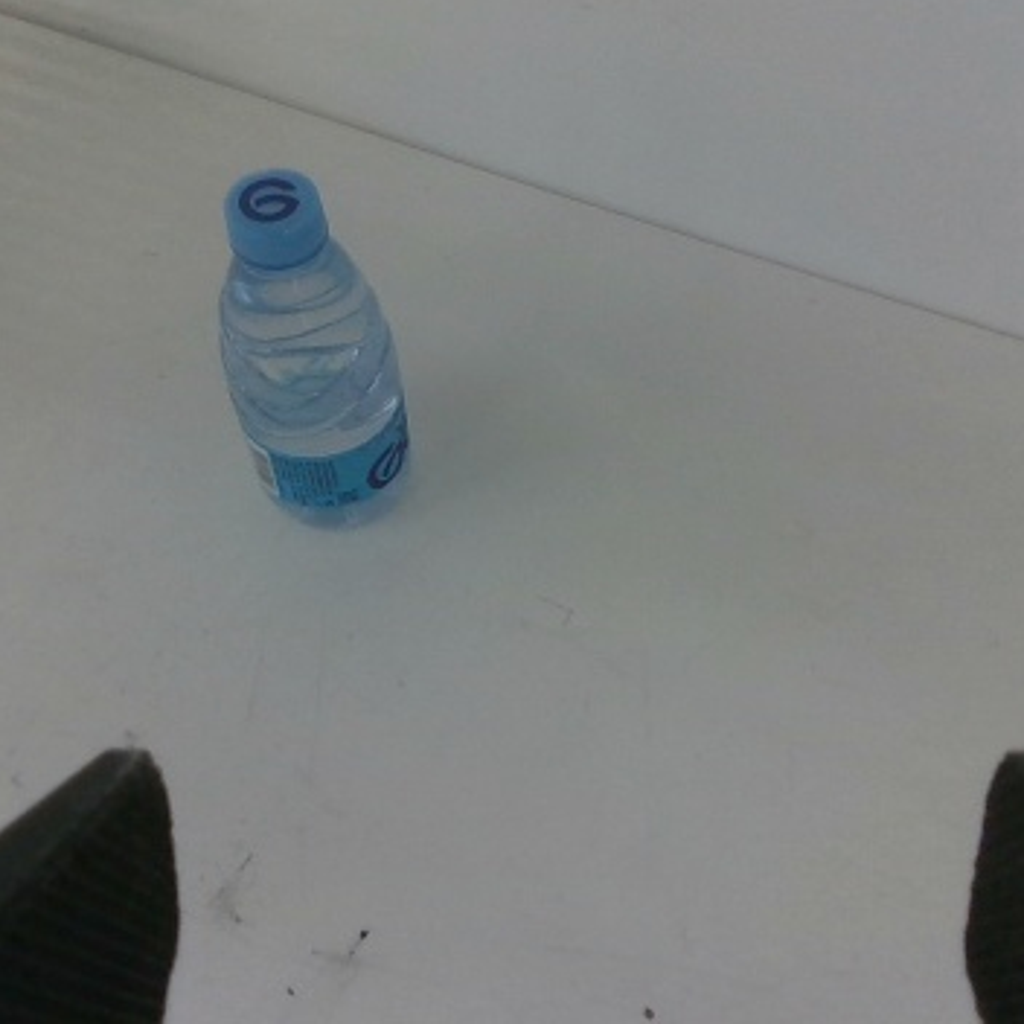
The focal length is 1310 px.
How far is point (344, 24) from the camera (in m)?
0.64
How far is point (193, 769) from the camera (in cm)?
49.7
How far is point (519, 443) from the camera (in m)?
0.58
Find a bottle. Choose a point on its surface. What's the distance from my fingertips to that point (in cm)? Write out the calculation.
Where the fingertips would meet: pixel (562, 861), depth ≈ 11.9 cm
Bottle: pixel (309, 353), depth ≈ 46.4 cm
Ahead = object depth − fingertip depth = 46.4 − 11.9 = 34.5 cm
Right of the fingertips ≈ -6.8 cm
Down from the fingertips ≈ -8.6 cm
Straight-line distance = √(ahead² + right² + down²) = √(34.5² + (-6.8)² + (-8.6)²) = 36.2 cm
